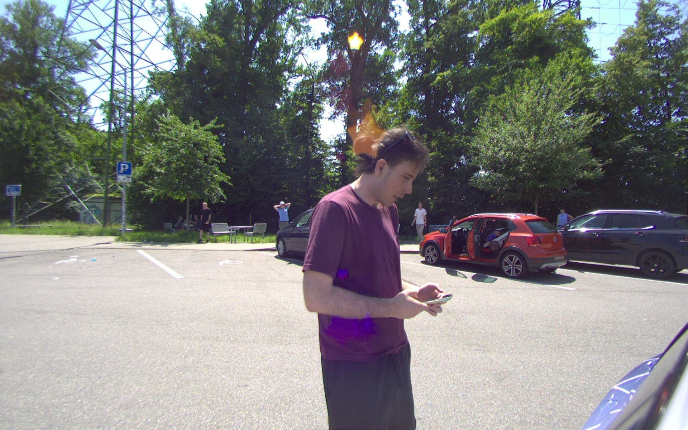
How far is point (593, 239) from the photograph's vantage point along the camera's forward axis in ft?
30.9

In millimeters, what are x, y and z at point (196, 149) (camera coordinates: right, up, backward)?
(-7425, 3032, -18437)

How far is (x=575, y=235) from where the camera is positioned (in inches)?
384

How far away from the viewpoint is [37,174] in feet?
89.8

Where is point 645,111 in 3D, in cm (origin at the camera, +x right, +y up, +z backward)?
(1853, 581, -2156)

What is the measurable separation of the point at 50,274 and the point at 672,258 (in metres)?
14.3

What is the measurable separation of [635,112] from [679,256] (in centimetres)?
1635

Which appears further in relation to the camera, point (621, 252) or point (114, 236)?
point (114, 236)

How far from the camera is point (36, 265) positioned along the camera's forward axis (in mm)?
9543

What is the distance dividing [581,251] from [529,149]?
8.22 m

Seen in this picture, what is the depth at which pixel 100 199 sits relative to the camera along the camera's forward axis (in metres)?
37.3

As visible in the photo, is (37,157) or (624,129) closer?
(624,129)

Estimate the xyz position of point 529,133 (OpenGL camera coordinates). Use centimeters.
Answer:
(921, 361, -1726)

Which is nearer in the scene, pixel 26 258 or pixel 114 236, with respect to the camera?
pixel 26 258

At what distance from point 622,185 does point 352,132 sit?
24391 mm

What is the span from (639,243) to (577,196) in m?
14.1

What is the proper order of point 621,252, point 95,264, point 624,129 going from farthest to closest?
point 624,129 > point 95,264 > point 621,252

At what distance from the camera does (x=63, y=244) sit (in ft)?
48.4

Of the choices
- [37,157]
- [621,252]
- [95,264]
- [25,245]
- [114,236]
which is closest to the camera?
[621,252]

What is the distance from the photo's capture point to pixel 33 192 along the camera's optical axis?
89.3 ft

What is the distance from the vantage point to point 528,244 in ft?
26.5

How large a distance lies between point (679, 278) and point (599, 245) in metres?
1.64

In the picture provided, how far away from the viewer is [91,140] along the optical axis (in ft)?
179
